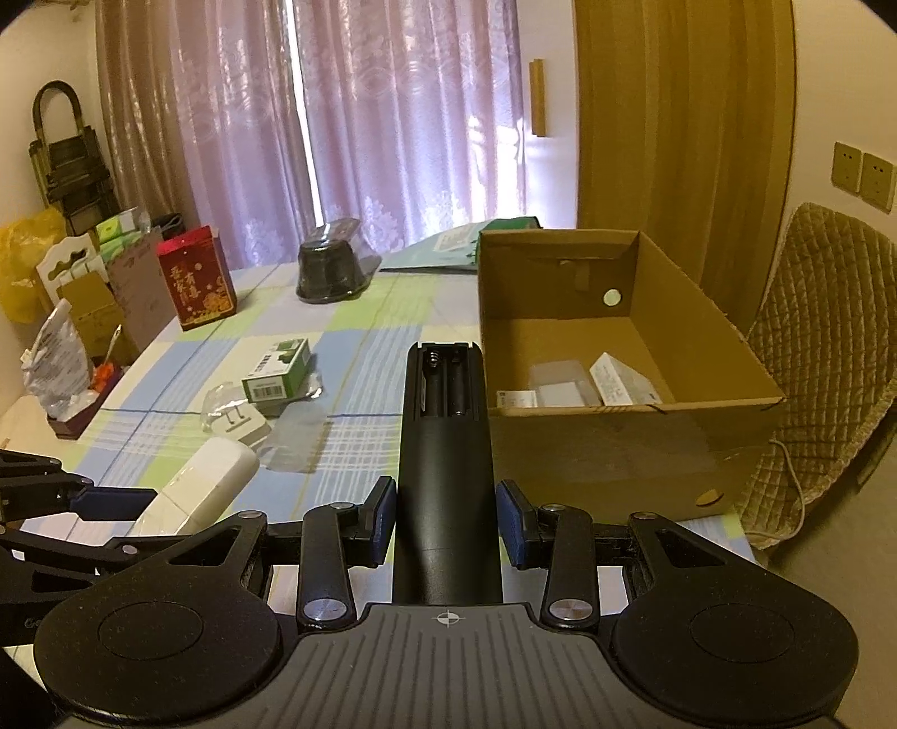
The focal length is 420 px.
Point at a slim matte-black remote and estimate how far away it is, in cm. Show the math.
Position in the image: (445, 448)
Endpoints: (398, 474), (493, 474)
Apparent span = 493 − 398 = 95 px
Physical span ≈ 3.3 cm
Distance from the camera = focal length × physical span / apparent span = 420 × 3.3 / 95 = 14.6 cm
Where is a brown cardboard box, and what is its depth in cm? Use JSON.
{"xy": [628, 443], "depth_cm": 24.0}
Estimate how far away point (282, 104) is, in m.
1.217
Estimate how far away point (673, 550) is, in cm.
7.4
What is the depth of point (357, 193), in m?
1.484
